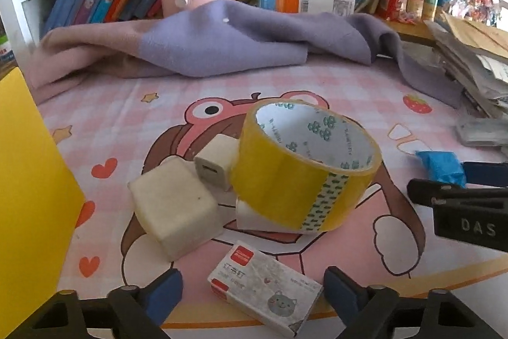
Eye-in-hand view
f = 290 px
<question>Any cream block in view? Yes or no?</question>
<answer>Yes</answer>
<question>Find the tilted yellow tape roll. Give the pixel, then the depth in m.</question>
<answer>(304, 172), 0.133 m</answer>
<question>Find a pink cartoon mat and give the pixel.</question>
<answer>(331, 91)</answer>
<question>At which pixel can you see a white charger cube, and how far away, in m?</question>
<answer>(215, 167), 0.183 m</answer>
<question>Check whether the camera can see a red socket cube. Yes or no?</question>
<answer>No</answer>
